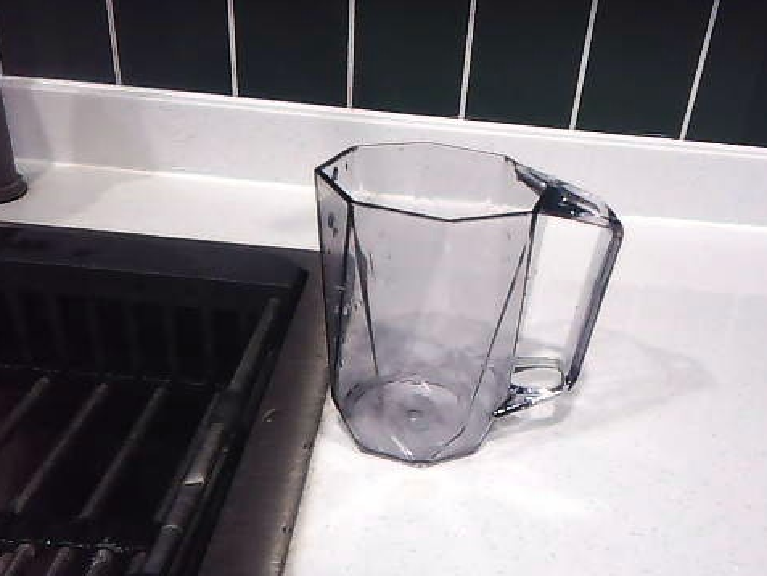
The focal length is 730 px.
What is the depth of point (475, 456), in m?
0.284
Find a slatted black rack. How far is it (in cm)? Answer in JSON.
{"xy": [60, 459], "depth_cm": 35.8}
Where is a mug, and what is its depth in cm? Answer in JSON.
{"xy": [439, 304], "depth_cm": 23.4}
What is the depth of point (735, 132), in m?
0.509
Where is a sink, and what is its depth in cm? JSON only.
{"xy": [245, 489], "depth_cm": 24.7}
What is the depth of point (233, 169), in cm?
51.0
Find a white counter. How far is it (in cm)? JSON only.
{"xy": [719, 489], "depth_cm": 27.9}
